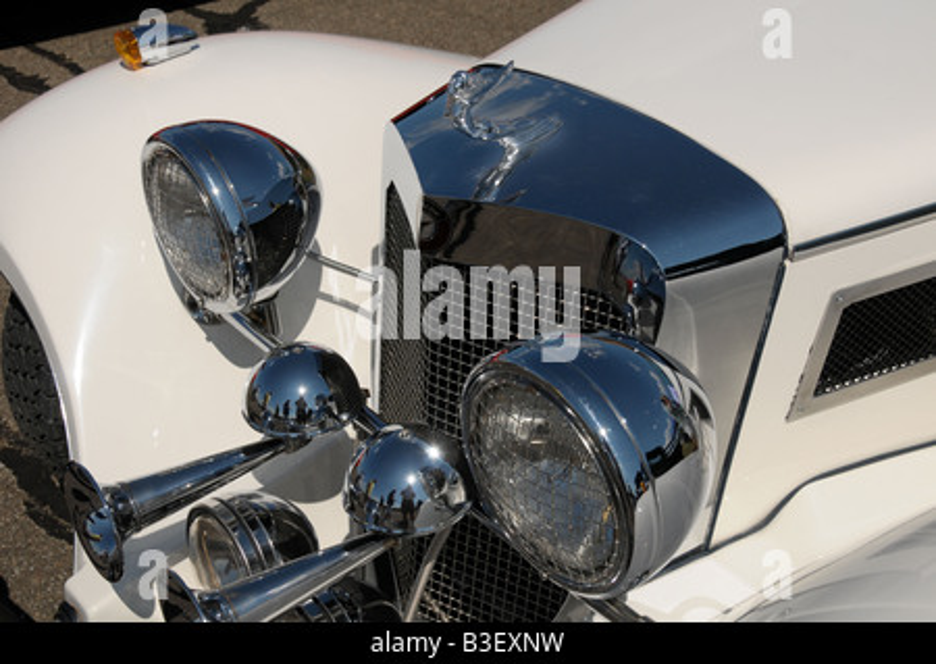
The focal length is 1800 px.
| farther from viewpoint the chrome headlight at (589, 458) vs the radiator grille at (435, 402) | The radiator grille. |
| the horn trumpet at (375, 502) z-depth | 1.47 m. |
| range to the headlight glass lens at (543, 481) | 1.38 m. |
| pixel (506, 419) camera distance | 1.38 m. |
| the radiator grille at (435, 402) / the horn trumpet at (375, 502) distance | 0.21 m. |
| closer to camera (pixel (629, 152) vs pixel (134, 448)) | Pixel (629, 152). |
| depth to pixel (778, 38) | 1.64 m. |
